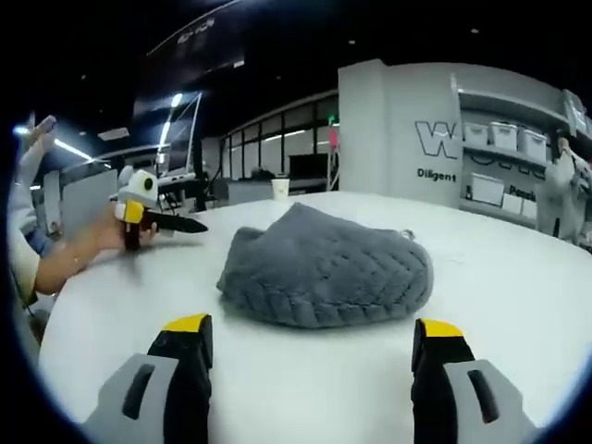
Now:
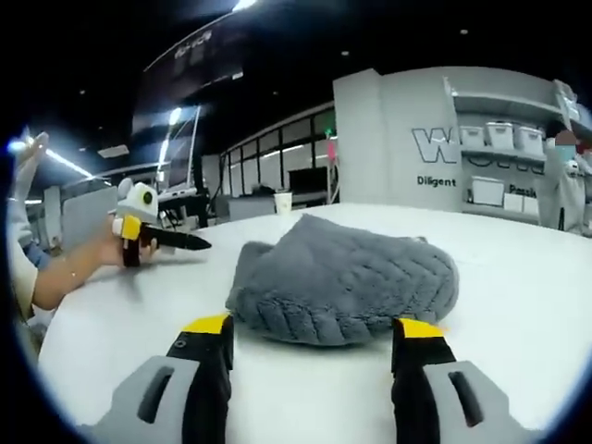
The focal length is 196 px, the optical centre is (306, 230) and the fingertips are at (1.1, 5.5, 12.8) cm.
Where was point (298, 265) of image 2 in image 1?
[283, 251]
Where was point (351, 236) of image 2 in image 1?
[335, 226]
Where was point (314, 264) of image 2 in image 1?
[297, 251]
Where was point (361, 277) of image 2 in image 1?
[338, 267]
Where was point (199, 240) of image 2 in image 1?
[196, 223]
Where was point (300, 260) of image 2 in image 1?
[285, 247]
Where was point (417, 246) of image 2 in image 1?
[396, 241]
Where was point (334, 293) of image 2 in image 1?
[312, 280]
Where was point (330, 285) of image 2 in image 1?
[309, 272]
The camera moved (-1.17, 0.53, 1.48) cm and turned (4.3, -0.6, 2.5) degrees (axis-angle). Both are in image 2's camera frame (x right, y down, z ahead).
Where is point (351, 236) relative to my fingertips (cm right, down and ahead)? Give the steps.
Match in image 1: (335, 226)
Lens distortion: small
With the camera's turn undone = (335, 226) rotated by (-4.3, 0.6, -2.5) degrees = (337, 239)
Parallax in x = 337 - 351 = -14 px
Pixels from centre = 337 - 306 = 31 px
Depth = (focal length * move right - pixels from centre * move ahead) / parallax = (196 * (-1.17) - 31 * 1.48) / (-14) = (-229.32 - 45.88) / (-14) = -275.2 / (-14) = 19.7 cm
Right of the camera = (x - centre x) * depth / focal length = (351 - 306) * 19.7 / 196 = 4.5 cm
Down from the camera = (y - centre y) * depth / focal length = (236 - 230) * 19.7 / 196 = 0.6 cm
From the fingertips = (right, down, depth) - fingertips = (4.5, 0.6, 19.7) - (1.1, 5.5, 12.8) = (3.4, -4.9, 6.9) cm
Between the fingers? no
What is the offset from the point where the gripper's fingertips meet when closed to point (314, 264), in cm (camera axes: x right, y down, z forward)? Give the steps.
Match in image 1: (297, 251)
Lens distortion: small
With the camera's turn undone = (297, 251) rotated by (-4.3, 0.6, -2.5) degrees = (300, 266)
Parallax in x = 300 - 314 = -14 px
Pixels from centre = 300 - 306 = -6 px
Depth = (focal length * move right - pixels from centre * move ahead) / parallax = (196 * (-1.17) - (-6) * 1.48) / (-14) = (-229.32 - (-8.88)) / (-14) = -220.44 / (-14) = 15.7 cm
Right of the camera = (x - centre x) * depth / focal length = (314 - 306) * 15.7 / 196 = 0.6 cm
Down from the camera = (y - centre y) * depth / focal length = (264 - 230) * 15.7 / 196 = 2.7 cm
From the fingertips = (right, down, depth) - fingertips = (0.6, 2.7, 15.7) - (1.1, 5.5, 12.8) = (-0.5, -2.8, 2.9) cm
Between the fingers? no
